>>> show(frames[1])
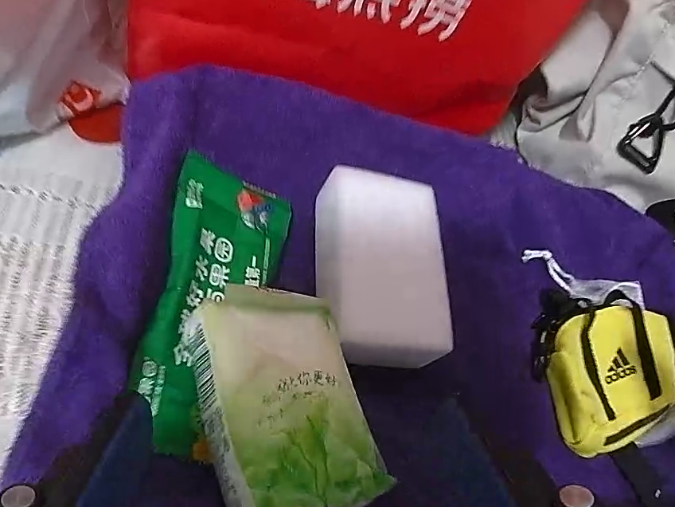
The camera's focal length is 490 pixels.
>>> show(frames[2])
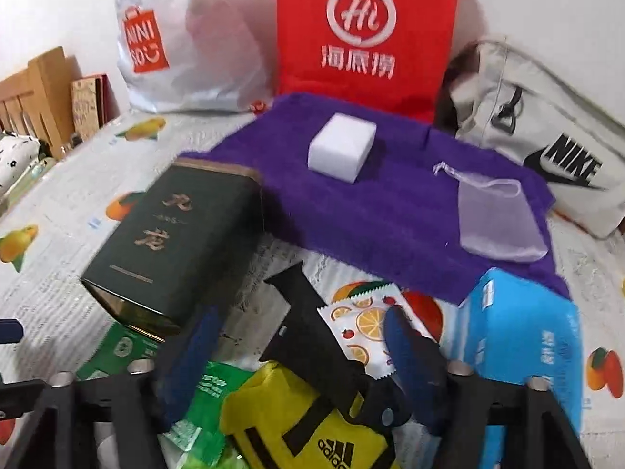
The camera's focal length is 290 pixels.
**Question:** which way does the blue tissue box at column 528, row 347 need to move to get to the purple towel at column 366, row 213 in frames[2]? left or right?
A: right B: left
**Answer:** B: left

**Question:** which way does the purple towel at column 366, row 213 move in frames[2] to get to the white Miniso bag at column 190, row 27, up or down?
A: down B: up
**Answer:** B: up

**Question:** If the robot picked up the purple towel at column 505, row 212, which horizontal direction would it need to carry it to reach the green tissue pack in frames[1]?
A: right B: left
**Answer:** B: left

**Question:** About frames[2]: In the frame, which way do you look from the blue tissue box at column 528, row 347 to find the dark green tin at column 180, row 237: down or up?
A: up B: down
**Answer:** A: up

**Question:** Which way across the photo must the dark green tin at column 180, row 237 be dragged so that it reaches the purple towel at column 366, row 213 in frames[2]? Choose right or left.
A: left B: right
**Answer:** B: right

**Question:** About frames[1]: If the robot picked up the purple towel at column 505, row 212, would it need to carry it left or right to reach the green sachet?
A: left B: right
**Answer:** A: left

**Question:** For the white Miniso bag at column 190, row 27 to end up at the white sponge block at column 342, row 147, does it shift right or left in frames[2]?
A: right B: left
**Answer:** A: right

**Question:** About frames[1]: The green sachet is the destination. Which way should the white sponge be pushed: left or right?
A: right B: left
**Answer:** B: left

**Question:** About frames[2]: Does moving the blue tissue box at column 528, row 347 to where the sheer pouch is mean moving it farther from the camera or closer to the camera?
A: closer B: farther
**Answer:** B: farther

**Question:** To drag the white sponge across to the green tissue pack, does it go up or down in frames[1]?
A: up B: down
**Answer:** B: down

